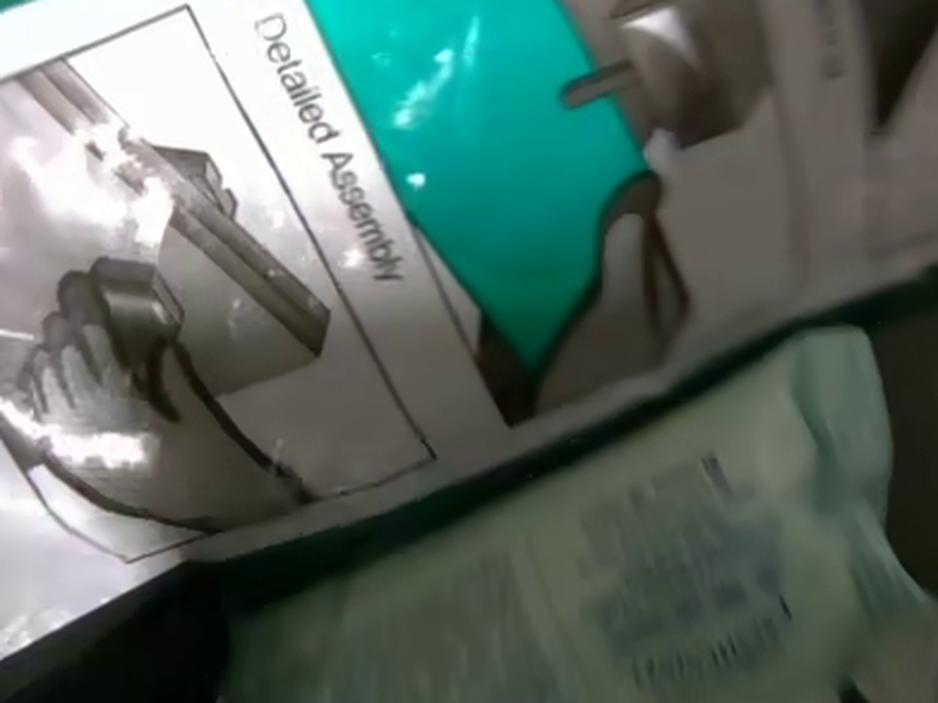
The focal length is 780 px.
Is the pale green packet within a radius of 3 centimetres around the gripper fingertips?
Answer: yes
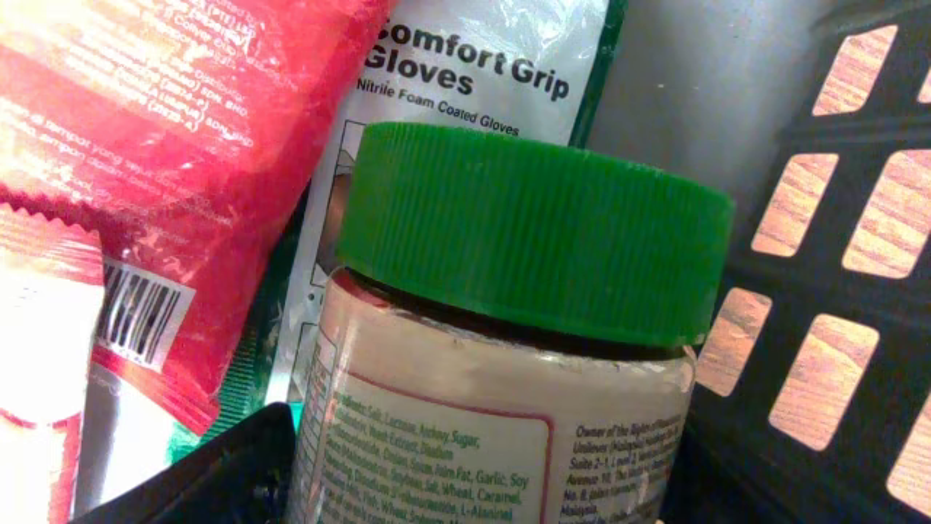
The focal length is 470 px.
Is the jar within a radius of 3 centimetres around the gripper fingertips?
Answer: no
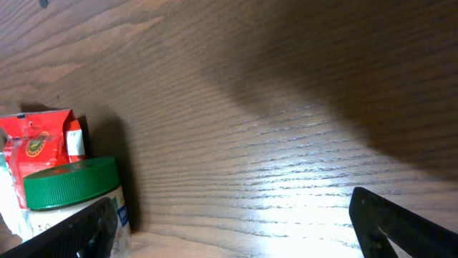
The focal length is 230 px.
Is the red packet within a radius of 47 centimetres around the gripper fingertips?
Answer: yes
